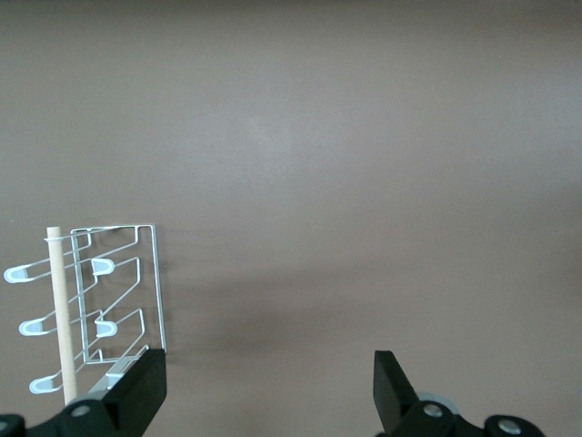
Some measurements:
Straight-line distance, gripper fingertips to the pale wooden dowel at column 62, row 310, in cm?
37.3
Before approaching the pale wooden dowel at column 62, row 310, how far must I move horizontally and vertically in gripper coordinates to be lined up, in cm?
left by 26.8; down by 6.6
